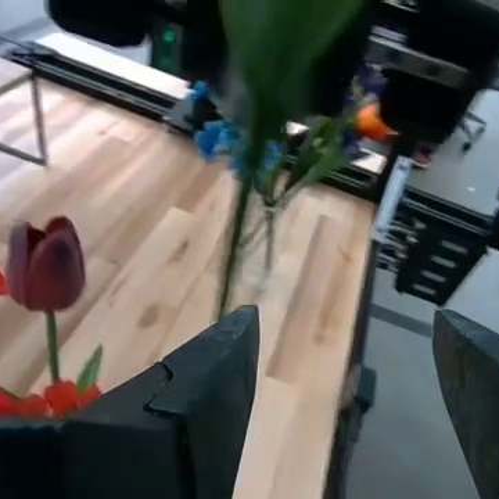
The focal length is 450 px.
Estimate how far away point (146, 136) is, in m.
0.795
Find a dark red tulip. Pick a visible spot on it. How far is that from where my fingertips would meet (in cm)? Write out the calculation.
Where the fingertips would meet: pixel (353, 331), depth ≈ 11.0 cm
Dark red tulip: pixel (46, 258), depth ≈ 20.8 cm
Ahead = object depth - fingertip depth = 20.8 - 11.0 = 9.8 cm
Right of the fingertips ≈ -13.4 cm
Down from the fingertips ≈ -1.7 cm
Straight-line distance = sqrt(ahead^2 + right^2 + down^2) = sqrt(9.8^2 + (-13.4)^2 + (-1.7)^2) = 16.7 cm
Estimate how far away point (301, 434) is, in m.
0.497
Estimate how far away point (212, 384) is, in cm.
7.1
